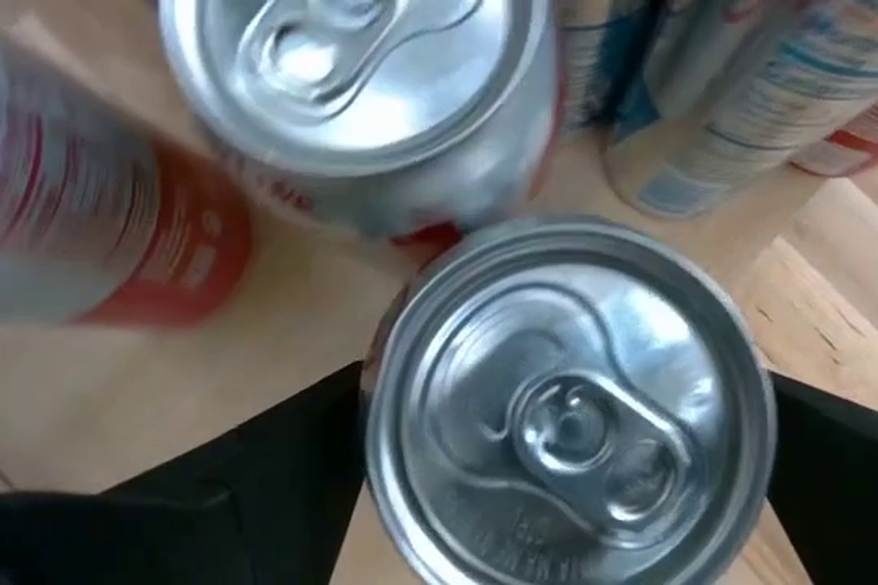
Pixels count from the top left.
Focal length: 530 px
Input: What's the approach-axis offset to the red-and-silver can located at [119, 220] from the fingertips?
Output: Approximately 2.5 centimeters.
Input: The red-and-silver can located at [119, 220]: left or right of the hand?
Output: Hmm, left.
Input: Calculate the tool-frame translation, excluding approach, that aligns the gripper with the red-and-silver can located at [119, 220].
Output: It's 10.4 centimeters left and 2.8 centimeters up in the gripper's frame.
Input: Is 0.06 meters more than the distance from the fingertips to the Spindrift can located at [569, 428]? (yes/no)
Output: Yes.
